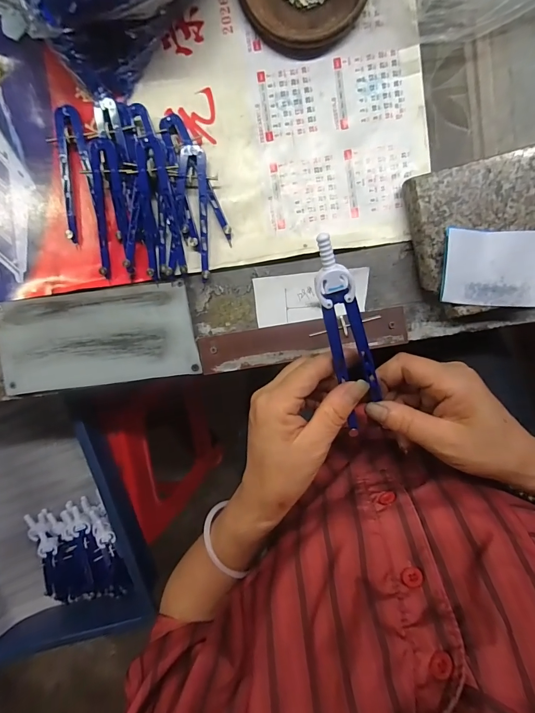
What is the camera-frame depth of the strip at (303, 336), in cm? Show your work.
Edge pixels: (199, 356), (406, 325)
Actual size across the view ≈ 20.7 cm
Size in the image = √((406 − 199)² + (356 − 325)²) = 209 px
Focal length ≈ 360 px
Distance = focal length × actual size / size in the image = 360 × 20.7 / 209 = 35.7 cm
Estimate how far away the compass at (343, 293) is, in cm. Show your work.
Edge pixels: (329, 236), (370, 399)
Actual size across the view ≈ 11.5 cm
Size in the image = √((370 − 329)² + (399 − 236)²) = 168 px
Distance = focal length × actual size / size in the image = 360 × 11.5 / 168 = 24.6 cm
